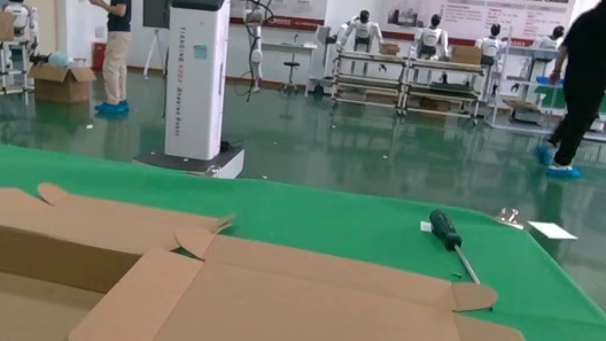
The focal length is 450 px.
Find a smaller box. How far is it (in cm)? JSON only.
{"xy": [464, 54], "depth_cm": 592.3}
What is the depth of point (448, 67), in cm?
587.8
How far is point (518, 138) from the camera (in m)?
5.303
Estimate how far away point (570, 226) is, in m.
2.971
